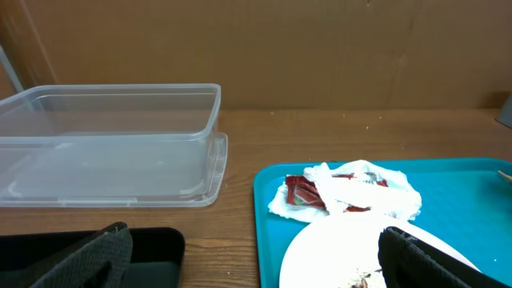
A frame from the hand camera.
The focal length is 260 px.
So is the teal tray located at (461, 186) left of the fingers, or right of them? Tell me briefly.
Right!
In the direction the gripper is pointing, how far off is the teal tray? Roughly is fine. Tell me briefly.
236 mm.
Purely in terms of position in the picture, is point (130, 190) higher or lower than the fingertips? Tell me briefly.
In the picture, point (130, 190) appears higher than the fingertips.
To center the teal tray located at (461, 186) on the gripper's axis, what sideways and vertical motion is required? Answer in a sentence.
It's 294 mm to the right and 144 mm down in the gripper's frame.
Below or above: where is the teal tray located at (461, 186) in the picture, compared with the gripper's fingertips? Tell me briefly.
The teal tray located at (461, 186) appears above the gripper's fingertips in the picture.
